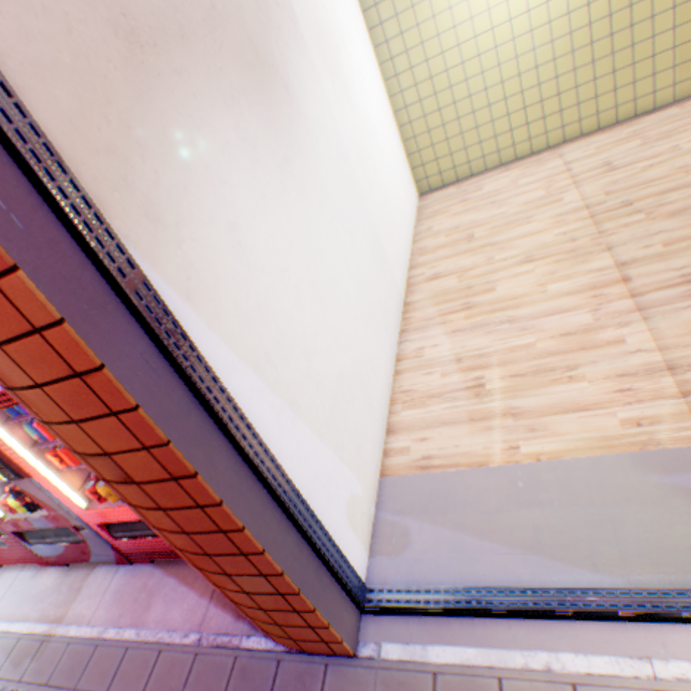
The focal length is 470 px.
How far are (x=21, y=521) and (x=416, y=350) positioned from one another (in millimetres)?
4113

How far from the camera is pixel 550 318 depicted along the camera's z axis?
183 inches

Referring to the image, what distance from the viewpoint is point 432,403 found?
14.1 ft

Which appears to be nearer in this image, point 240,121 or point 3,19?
point 3,19

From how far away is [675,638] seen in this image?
231 cm

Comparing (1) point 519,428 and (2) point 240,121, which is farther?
(1) point 519,428

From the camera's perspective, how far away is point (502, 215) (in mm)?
6829

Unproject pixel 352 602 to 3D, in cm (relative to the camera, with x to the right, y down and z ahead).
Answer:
(4, 163, 285)

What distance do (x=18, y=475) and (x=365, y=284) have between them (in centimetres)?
335

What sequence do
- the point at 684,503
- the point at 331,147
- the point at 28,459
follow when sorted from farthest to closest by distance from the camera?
the point at 331,147 > the point at 28,459 > the point at 684,503

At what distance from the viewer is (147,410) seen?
5.50 ft

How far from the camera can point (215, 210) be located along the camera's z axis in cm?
245

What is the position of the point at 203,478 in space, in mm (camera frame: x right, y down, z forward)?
(-592, 556, 1867)

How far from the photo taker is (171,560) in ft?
12.9

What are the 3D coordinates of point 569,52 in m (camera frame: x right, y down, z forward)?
(3.06, -4.01, 7.21)

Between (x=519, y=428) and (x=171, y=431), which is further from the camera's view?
(x=519, y=428)

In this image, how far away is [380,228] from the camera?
18.5ft

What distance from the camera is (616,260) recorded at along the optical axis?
4982 mm

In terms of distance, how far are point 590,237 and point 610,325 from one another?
1.65 metres

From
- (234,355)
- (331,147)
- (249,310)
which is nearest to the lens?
(234,355)

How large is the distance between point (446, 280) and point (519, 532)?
3591 mm

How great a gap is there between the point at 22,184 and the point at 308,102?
10.7 feet

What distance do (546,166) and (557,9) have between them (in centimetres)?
191
